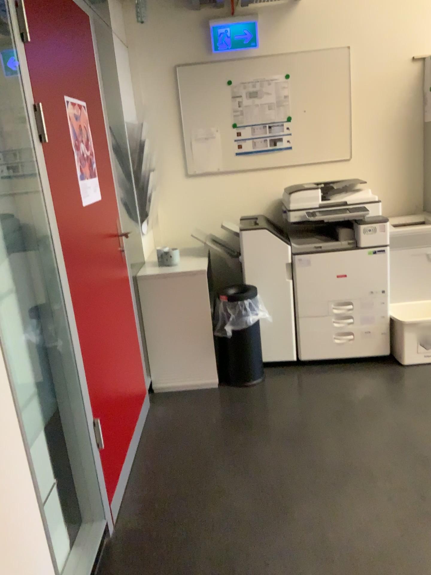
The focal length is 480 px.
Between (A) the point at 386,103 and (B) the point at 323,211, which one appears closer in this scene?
(B) the point at 323,211

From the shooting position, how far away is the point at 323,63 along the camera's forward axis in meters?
3.32

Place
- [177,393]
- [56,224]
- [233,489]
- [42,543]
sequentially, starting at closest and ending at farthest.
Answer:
[42,543] < [56,224] < [233,489] < [177,393]

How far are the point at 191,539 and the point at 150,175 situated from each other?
246 cm

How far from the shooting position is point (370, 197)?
3156 mm

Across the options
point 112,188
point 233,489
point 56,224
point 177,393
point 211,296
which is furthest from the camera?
point 211,296

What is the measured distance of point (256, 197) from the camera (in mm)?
3574

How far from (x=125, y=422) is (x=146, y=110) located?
2216 mm

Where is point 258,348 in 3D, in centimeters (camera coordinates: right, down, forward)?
(27, 42, 300)

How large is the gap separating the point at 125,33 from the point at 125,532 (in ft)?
9.50

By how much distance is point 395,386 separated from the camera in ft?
9.25

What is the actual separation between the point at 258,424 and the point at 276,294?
860 millimetres

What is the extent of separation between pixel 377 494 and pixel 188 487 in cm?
80

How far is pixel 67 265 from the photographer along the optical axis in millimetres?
1731

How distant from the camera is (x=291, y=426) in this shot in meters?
2.51

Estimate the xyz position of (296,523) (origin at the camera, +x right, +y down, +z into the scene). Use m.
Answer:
(0.32, 0.94, 1.87)

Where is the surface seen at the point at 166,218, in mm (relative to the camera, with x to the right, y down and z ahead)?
(-366, -478, 3631)

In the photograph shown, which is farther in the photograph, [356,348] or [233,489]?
[356,348]

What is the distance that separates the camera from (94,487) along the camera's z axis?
186 cm

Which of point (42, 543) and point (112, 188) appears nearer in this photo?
point (42, 543)

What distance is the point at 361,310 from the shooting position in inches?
120

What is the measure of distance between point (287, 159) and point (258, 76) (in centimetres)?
60

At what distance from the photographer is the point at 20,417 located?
56.5 inches
